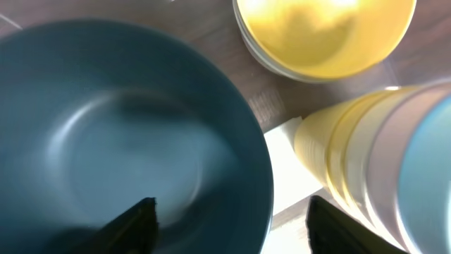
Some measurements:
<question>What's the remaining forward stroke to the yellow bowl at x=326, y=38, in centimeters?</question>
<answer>Approximately 14.3cm.</answer>
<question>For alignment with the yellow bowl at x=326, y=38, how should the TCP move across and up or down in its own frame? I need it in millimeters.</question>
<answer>Right 88mm, up 54mm.</answer>
